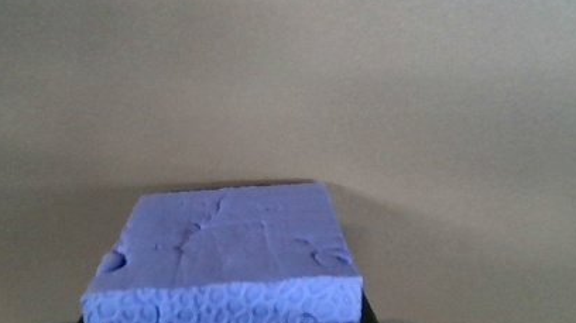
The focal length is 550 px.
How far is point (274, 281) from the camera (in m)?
0.109
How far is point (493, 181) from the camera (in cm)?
17.8
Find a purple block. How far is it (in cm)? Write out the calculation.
Location: (222, 303)
Endpoints: (82, 304), (360, 302)
Span in the image = √((360 − 82)² + (304 − 302)²) = 278 px
Actual span ≈ 5.7 cm
Distance = focal length × actual span / span in the image = 550 × 5.7 / 278 = 11.3 cm
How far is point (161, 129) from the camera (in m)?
0.175
